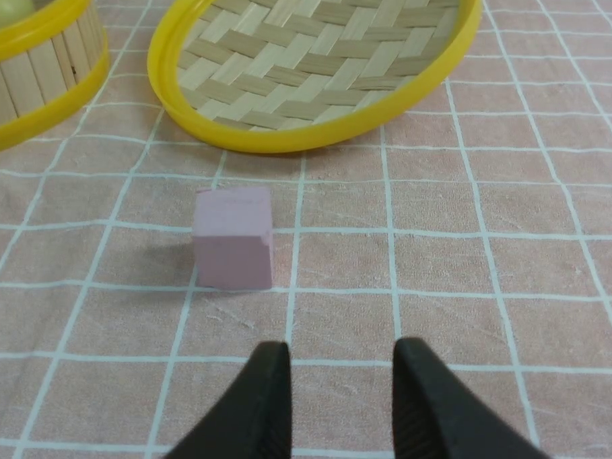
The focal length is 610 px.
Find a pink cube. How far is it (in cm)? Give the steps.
Position in the image: (231, 228)
Edges: (231, 188), (234, 289)
Span in the image = √((234 - 231)² + (289 - 188)²) = 101 px
Physical span ≈ 4.7 cm
Depth = focal length · physical span / span in the image = 610 · 4.7 / 101 = 28.4 cm
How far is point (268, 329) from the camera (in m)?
0.27
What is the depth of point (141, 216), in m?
0.33
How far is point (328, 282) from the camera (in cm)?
29.0
